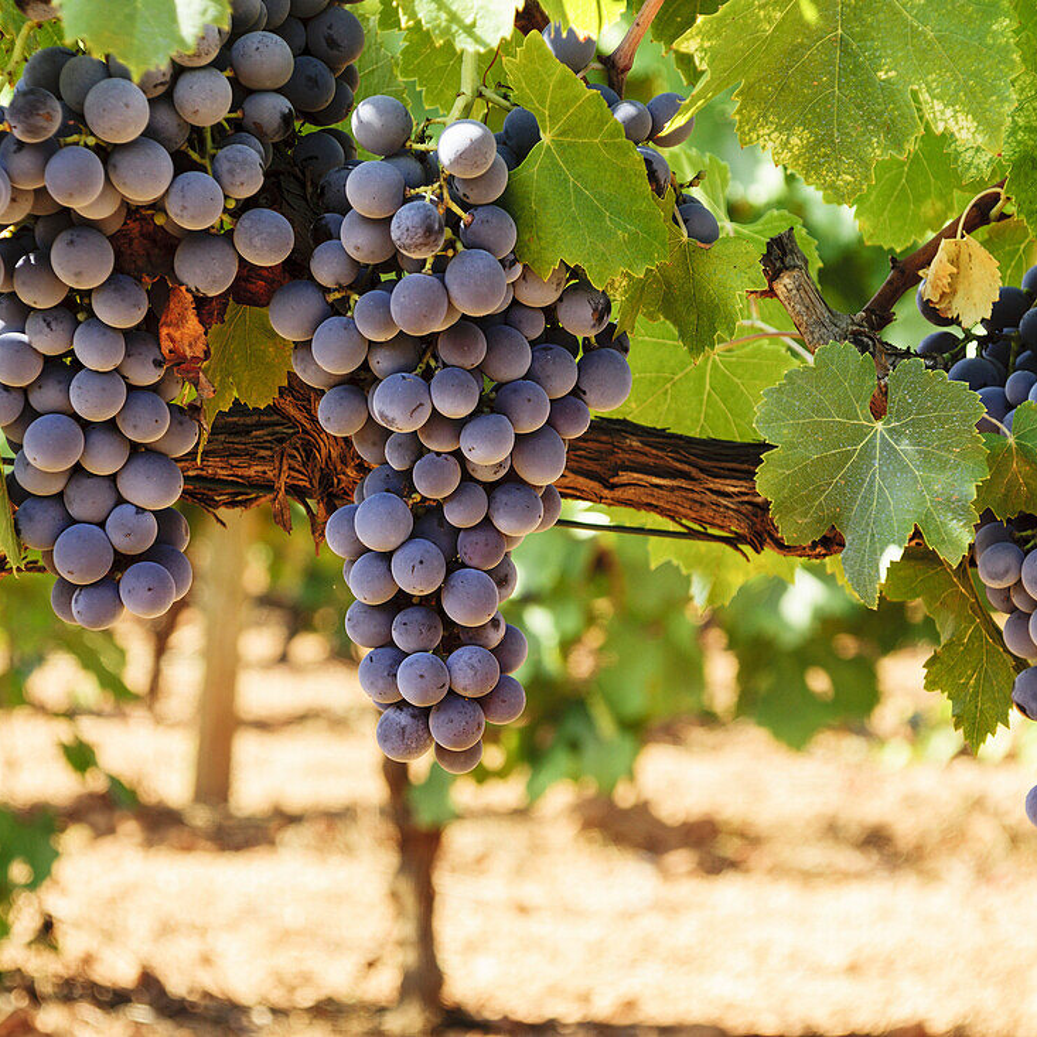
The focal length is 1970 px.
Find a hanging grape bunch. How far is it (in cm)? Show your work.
Position in the image: (442, 415)
Edge pixels: (399, 102), (452, 770)
Size in pixels = sqrt((452 - 399)**2 + (770 - 102)**2) = 670 px
True size ~ 18.3 cm
Distance from the camera = focal length * true size / size in pixels = 1970 * 18.3 / 670 = 53.8 cm
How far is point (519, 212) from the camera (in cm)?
54.0
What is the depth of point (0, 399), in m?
0.542
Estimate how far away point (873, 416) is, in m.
0.631
